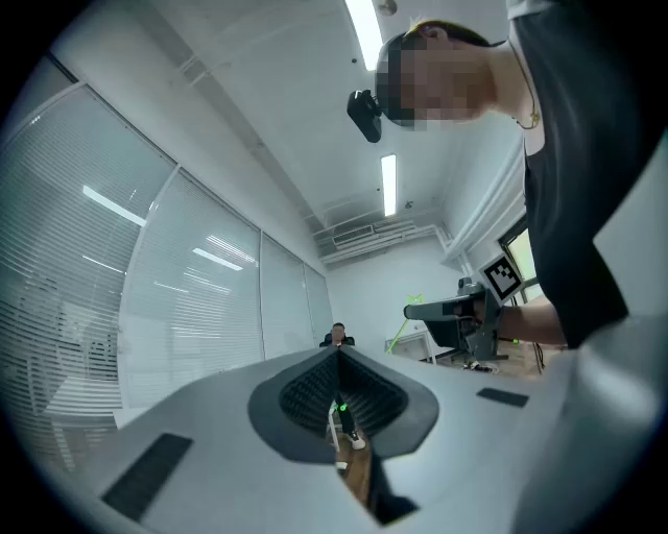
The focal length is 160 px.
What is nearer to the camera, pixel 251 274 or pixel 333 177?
pixel 251 274

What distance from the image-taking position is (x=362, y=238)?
3379 millimetres

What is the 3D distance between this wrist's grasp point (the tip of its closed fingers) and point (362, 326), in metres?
3.426

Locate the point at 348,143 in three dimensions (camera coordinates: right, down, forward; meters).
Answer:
(0.204, -1.812, 1.971)

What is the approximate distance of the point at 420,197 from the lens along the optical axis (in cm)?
306.8

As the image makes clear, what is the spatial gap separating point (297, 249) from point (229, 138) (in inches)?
76.02

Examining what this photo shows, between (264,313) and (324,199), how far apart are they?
7.644ft

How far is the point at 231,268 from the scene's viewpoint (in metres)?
1.215

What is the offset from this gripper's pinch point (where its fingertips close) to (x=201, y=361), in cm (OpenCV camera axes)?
(-82.4, 53.6, 60.5)

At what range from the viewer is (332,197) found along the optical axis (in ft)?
9.510

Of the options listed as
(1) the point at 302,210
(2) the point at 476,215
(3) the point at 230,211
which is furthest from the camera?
(1) the point at 302,210

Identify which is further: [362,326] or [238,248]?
[362,326]

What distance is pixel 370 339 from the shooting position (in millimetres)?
3099

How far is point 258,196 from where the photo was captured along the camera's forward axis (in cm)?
186.6

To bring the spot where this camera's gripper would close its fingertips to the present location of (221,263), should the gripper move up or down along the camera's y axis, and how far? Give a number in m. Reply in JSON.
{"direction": "up", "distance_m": 0.077}

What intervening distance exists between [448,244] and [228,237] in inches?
150.23

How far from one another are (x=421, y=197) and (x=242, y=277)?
3.649 meters

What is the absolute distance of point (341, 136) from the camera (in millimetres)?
1856

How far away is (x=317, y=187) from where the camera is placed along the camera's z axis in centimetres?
261.0

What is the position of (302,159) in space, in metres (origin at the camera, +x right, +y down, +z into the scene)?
(-0.481, -1.614, 2.077)

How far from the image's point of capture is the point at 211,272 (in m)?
1.004

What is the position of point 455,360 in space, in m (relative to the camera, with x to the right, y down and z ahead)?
(2.230, 1.735, 2.219)

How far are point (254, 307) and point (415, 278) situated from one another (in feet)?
10.710

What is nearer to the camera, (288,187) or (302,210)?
(288,187)

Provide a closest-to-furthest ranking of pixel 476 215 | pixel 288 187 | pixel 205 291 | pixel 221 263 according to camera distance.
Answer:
pixel 205 291 < pixel 221 263 < pixel 476 215 < pixel 288 187

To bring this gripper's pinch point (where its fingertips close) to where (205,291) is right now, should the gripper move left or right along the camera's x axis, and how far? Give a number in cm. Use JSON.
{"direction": "left", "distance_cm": 90.5}

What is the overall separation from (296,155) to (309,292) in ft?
7.137
